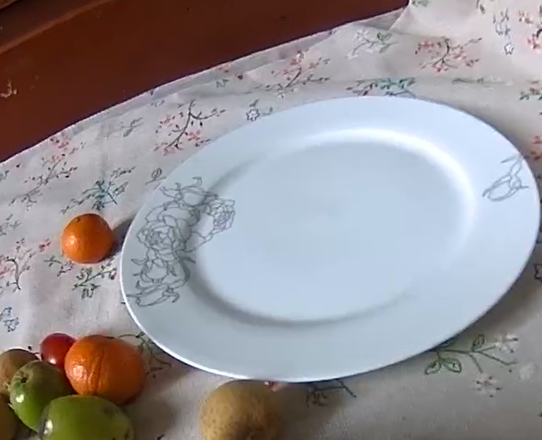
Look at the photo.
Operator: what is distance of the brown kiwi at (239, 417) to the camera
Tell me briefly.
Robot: 0.167 meters from the camera.
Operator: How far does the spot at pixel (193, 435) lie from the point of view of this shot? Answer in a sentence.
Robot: I'd estimate 0.191 meters.
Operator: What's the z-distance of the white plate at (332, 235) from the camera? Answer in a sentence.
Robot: It's about 0.251 meters away.
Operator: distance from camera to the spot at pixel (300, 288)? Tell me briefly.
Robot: Depth: 0.229 meters.
